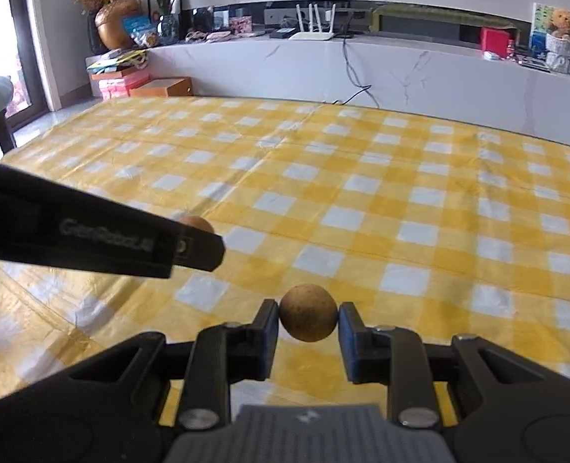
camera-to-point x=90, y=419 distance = 5.2 centimetres
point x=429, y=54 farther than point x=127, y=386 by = 132.7 centimetres
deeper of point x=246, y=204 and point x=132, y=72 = point x=132, y=72
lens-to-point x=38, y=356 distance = 20.6 centimetres
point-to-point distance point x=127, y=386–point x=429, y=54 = 166.9 centimetres
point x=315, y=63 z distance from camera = 162.8 centimetres
